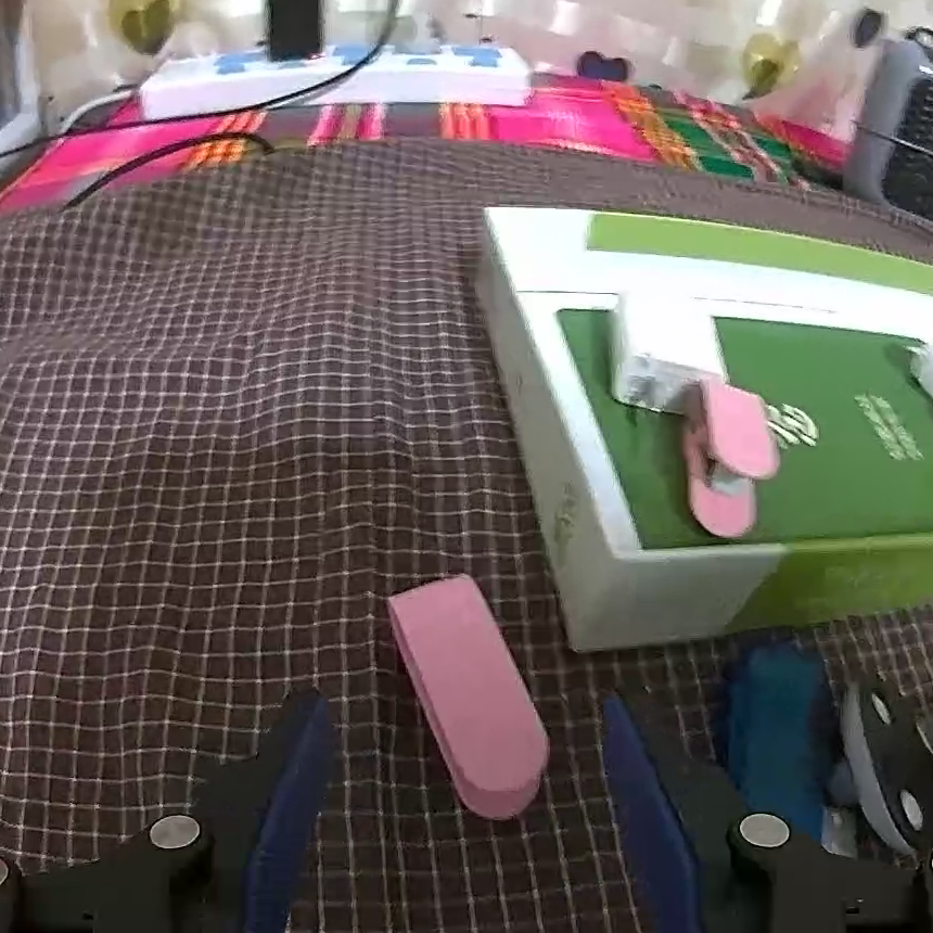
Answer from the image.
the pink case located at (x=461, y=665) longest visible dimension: 51 millimetres.
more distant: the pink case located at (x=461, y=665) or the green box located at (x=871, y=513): The green box.
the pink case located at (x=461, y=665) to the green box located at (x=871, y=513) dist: 141 millimetres.
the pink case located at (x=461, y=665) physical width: 20 millimetres.
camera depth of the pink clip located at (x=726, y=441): 156 millimetres.
